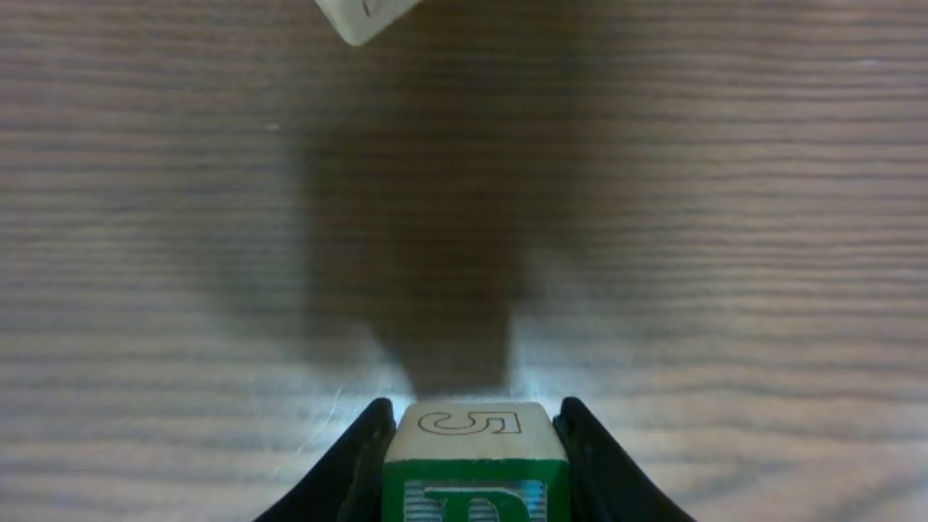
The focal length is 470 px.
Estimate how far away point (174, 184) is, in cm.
11.1
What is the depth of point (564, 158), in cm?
11.8
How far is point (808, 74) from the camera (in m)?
0.12
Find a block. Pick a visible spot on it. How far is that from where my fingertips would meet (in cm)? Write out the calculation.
Where the fingertips would meet: pixel (462, 428), depth: about 9.5 cm
Block: pixel (474, 463), depth: about 7.1 cm
Ahead = object depth - fingertip depth = 7.1 - 9.5 = -2.4 cm
Right of the fingertips: about 0.2 cm
Down from the fingertips: about -0.3 cm
Distance = sqrt(ahead^2 + right^2 + down^2) = sqrt((-2.4)^2 + 0.2^2 + (-0.3)^2) = 2.4 cm
